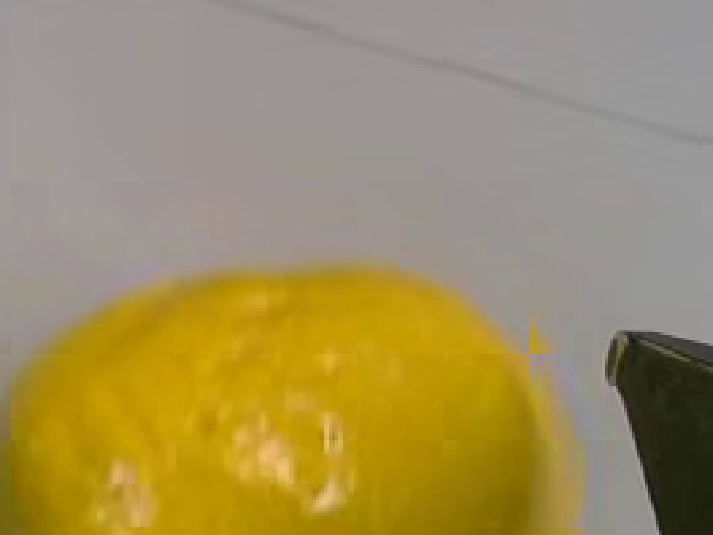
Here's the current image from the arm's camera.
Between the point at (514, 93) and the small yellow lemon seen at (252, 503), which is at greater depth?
The point at (514, 93) sits farther back.

